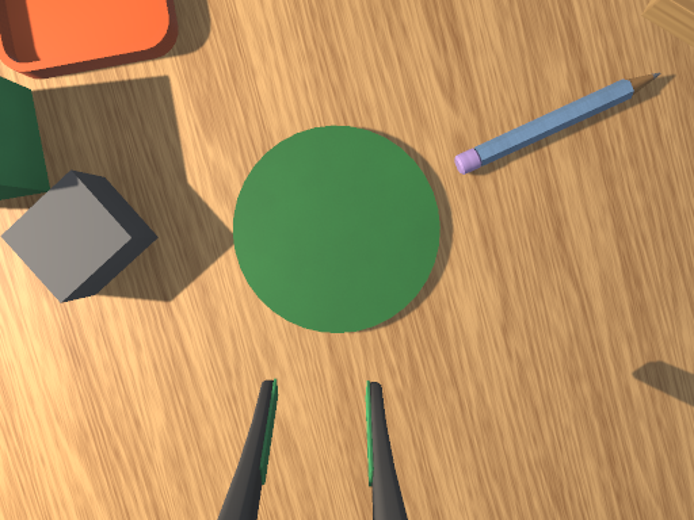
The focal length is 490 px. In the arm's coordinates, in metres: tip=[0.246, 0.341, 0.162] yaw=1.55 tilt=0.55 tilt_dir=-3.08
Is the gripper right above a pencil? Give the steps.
Pencil: at (550, 123)
Spot straight below the gripper: (337, 332)
Offset right in the image ≈ 0.093 m
Offset up in the image ≈ 0.098 m
Image right, in the arm's axes = (cos(yaw), sin(yaw)) = (cos(1.55), sin(1.55)) = (0.021, 1.000)
Image up, in the arm's axes = (-sin(yaw), cos(yaw)) = (-1.000, 0.021)
Move = offset right * image right + offset up * image up = 0.093 * (0.021, 1.000) + 0.098 * (-1.000, 0.021) = (-0.096, 0.095) m
Target = tip + move = (0.246, 0.341) + (-0.096, 0.095) = (0.150, 0.436) m
Distance to move = sqrt((-0.096)^2 + 0.095^2) = 0.135 m
Lined up (within 0.02 m)? 0.135 >= 0.02, so no
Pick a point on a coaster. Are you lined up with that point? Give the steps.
Coaster: at (336, 229)
Spot straight below the gripper: (337, 332)
Offset right in the image ≈ -0.001 m
Offset up in the image ≈ 0.049 m
Image right, in the arm's axes = (cos(yaw), sin(yaw)) = (cos(1.55), sin(1.55)) = (0.021, 1.000)
Image up, in the arm's axes = (-sin(yaw), cos(yaw)) = (-1.000, 0.021)
Move = offset right * image right + offset up * image up = -0.001 * (0.021, 1.000) + 0.049 * (-1.000, 0.021) = (-0.049, 0.000) m
Target = tip + move = (0.246, 0.341) + (-0.049, 0.000) = (0.197, 0.341) m
Distance to move = sqrt((-0.049)^2 + 0.000^2) = 0.049 m
Lined up (within 0.02 m)? 0.049 >= 0.02, so no
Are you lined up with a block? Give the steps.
Block: at (79, 236)
Spot straight below the gripper: (337, 332)
Offset right in the image ≈ -0.110 m
Offset up in the image ≈ 0.044 m
Image right, in the arm's axes = (cos(yaw), sin(yaw)) = (cos(1.55), sin(1.55)) = (0.021, 1.000)
Image up, in the arm's axes = (-sin(yaw), cos(yaw)) = (-1.000, 0.021)
Move = offset right * image right + offset up * image up = -0.110 * (0.021, 1.000) + 0.044 * (-1.000, 0.021) = (-0.046, -0.109) m
Target = tip + move = (0.246, 0.341) + (-0.046, -0.109) = (0.200, 0.232) m
Distance to move = sqrt((-0.046)^2 + (-0.109)^2) = 0.118 m
Lined up (within 0.02 m)? 0.118 >= 0.02, so no
